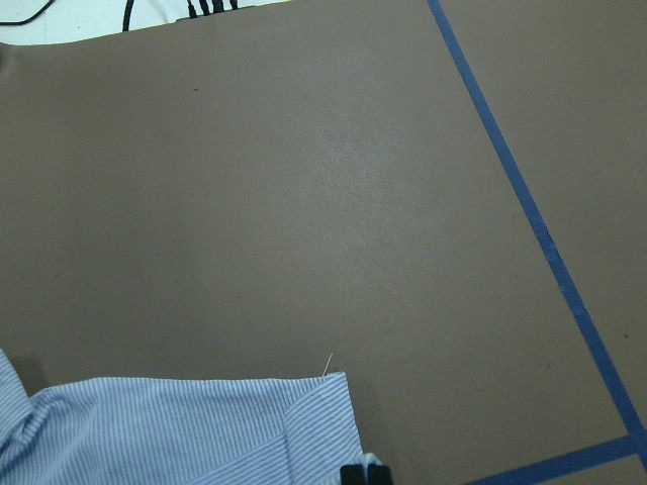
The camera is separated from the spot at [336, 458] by 24 cm.
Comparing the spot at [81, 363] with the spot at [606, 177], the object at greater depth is the spot at [606, 177].
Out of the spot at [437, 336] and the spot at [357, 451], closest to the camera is the spot at [357, 451].
